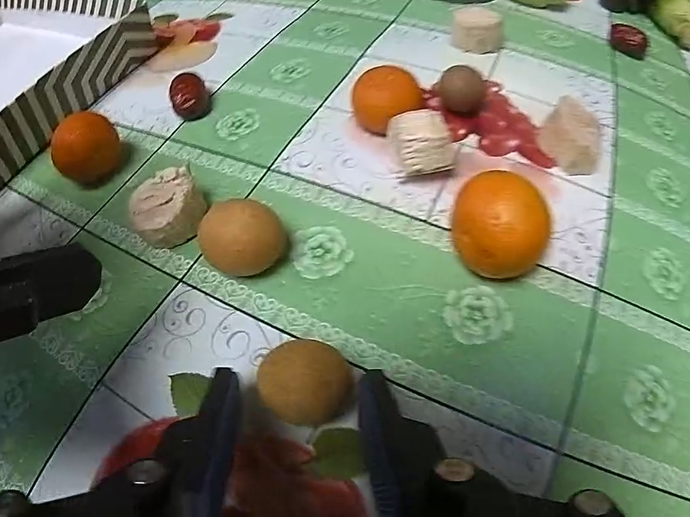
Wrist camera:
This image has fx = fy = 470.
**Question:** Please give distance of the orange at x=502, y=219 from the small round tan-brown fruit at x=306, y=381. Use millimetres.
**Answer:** As the crow flies, the orange at x=502, y=219 to the small round tan-brown fruit at x=306, y=381 is 74 mm.

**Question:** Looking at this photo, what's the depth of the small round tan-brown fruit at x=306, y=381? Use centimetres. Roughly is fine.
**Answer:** The distance between the lens and the small round tan-brown fruit at x=306, y=381 is 11 cm.

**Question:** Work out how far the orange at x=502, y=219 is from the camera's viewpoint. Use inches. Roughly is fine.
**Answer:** The range from the camera to the orange at x=502, y=219 is 5 in.

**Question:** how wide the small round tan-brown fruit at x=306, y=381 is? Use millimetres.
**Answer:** The breadth of the small round tan-brown fruit at x=306, y=381 is about 24 mm.

